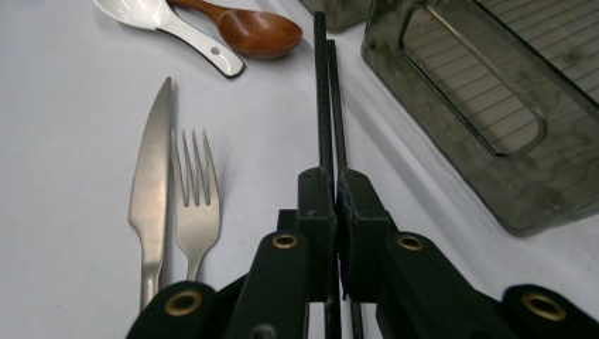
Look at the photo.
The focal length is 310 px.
Q: distance between the surface at (447,206) and the surface at (519,85)? Round it. Answer: 7 centimeters
How do the surface at (88,222) and the surface at (57,102) compare, which is closer to the camera? Answer: The surface at (88,222)
how far between the surface at (544,28) and the surface at (88,222)
Round it. Answer: 32 centimeters
Give me the depth of the surface at (519,85). Round it. Answer: 12 centimeters
How much distance lies between the surface at (448,68) and the surface at (57,102), point to point? Round it. Answer: 25 centimeters
Where along the depth axis is the surface at (544,28), counting from the camera? Round it. Answer: 22 centimeters
Range to the surface at (315,136)? Round it. Answer: 18 centimeters
